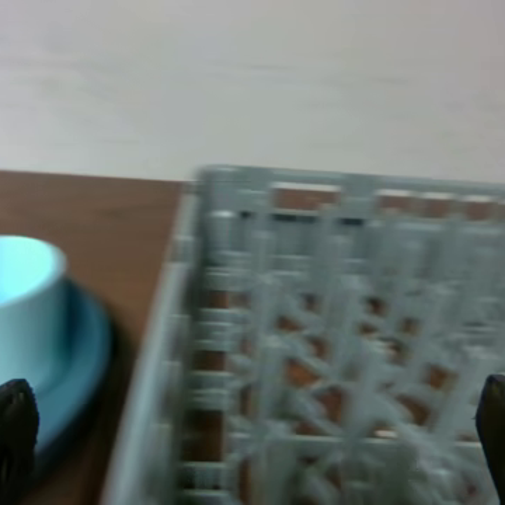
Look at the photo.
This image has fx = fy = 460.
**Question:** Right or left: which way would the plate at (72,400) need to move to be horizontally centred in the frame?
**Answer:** right

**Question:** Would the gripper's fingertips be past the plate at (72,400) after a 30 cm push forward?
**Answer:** yes

